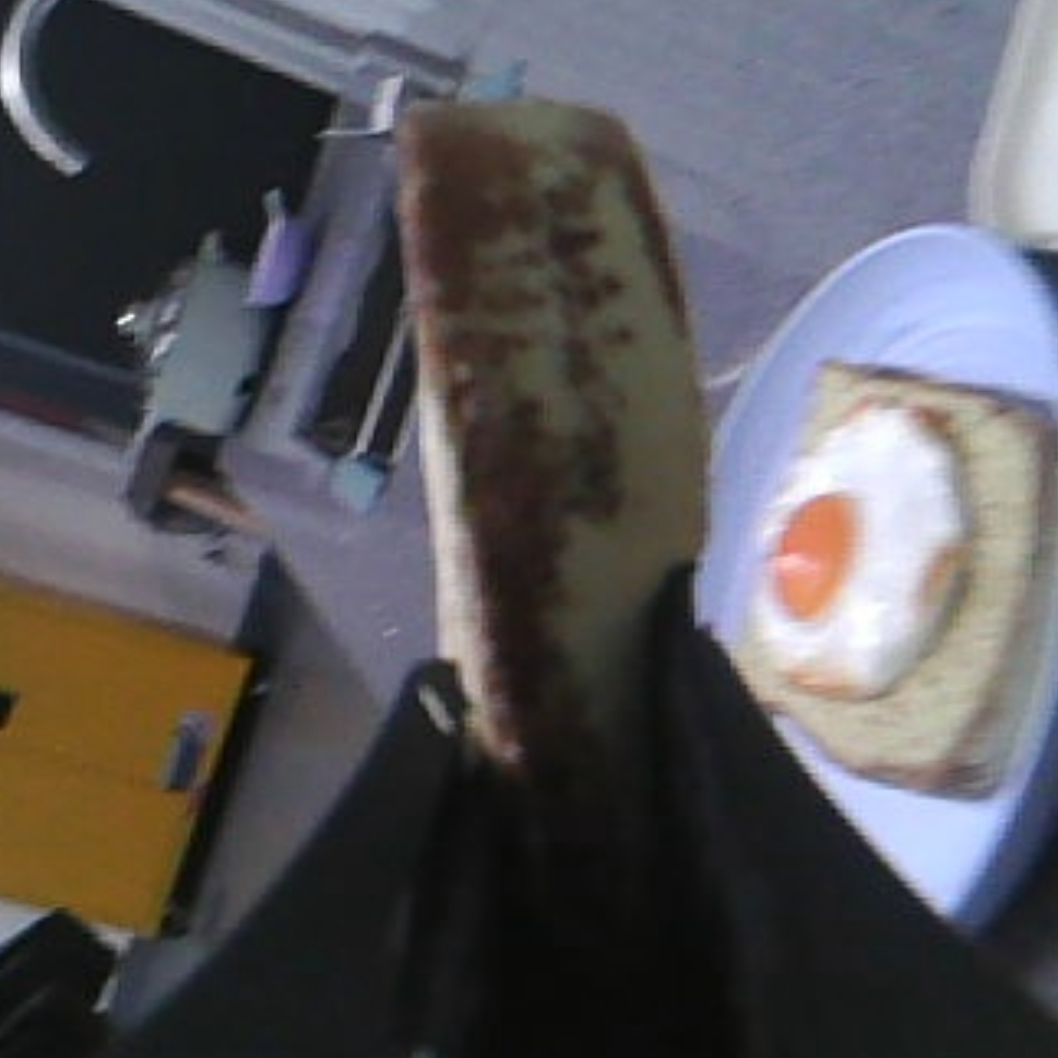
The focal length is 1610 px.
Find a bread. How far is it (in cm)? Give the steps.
Position in the image: (558, 388)
Opposite edges: (531, 102), (603, 855)
Span in pixels = √((603 − 531)² + (855 − 102)²) = 756 px
True span ≈ 5.1 cm
Depth = focal length × true span ÷ span in pixels = 1610 × 5.1 ÷ 756 = 10.9 cm
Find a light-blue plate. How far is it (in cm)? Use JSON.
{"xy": [935, 302], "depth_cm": 47.2}
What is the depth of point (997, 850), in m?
0.349
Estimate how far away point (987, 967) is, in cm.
7.4
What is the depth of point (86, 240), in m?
2.205
